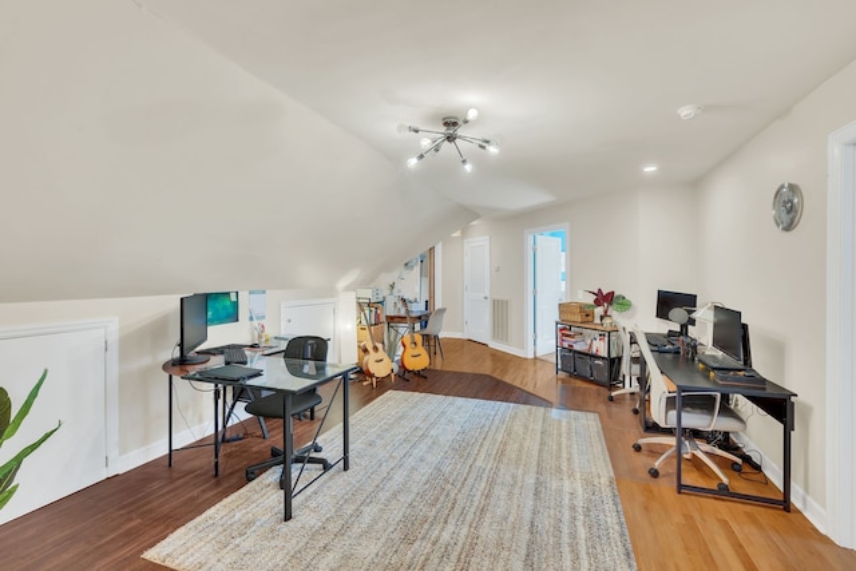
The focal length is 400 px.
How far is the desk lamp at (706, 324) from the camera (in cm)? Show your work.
Opposite edges: (720, 301), (705, 345)
Actual size ≈ 37.6 cm
Apparent size = √((720 − 705)² + (345 − 301)²) = 46 px
Distance from the camera = focal length × actual size / apparent size = 400 × 37.6 / 46 = 327.0 cm
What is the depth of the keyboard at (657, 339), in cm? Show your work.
Opposite edges: (644, 333), (672, 344)
Actual size ≈ 29.2 cm
Apparent size = √((672 − 644)² + (344 − 333)²) = 30 px
Distance from the camera = focal length × actual size / apparent size = 400 × 29.2 / 30 = 389.3 cm
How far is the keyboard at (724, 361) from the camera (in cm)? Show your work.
Opposite edges: (698, 360), (743, 363)
Actual size ≈ 31.1 cm
Apparent size = √((743 − 698)² + (363 − 360)²) = 45 px
Distance from the camera = focal length × actual size / apparent size = 400 × 31.1 / 45 = 276.4 cm
